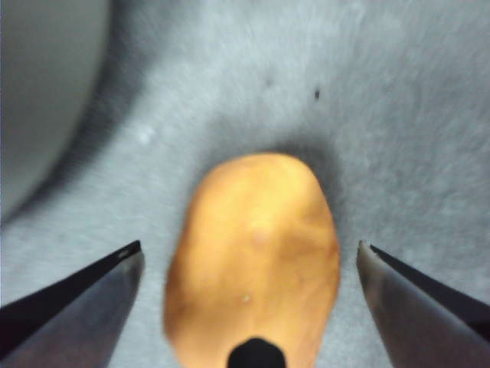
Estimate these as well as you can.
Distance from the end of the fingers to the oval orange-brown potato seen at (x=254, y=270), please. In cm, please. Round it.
3cm
